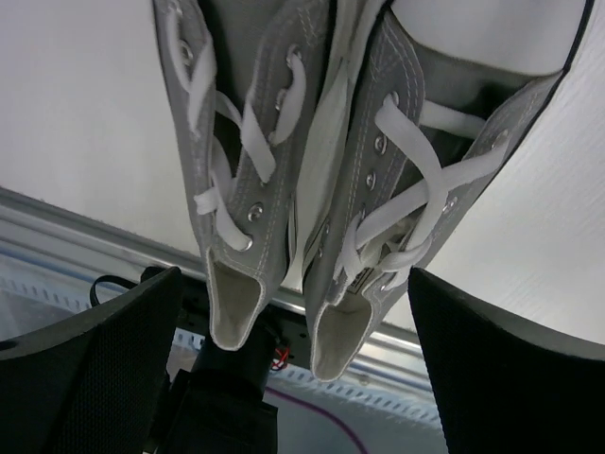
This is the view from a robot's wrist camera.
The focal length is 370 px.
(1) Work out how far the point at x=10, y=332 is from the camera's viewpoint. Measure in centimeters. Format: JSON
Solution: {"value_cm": 45.1}
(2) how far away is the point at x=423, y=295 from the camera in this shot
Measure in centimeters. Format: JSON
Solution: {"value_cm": 12.8}
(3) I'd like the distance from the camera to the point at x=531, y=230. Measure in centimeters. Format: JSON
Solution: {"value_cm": 23.0}
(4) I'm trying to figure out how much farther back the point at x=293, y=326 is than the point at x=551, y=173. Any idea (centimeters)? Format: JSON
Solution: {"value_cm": 13.2}
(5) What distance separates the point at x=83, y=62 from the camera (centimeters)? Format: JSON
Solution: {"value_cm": 21.1}
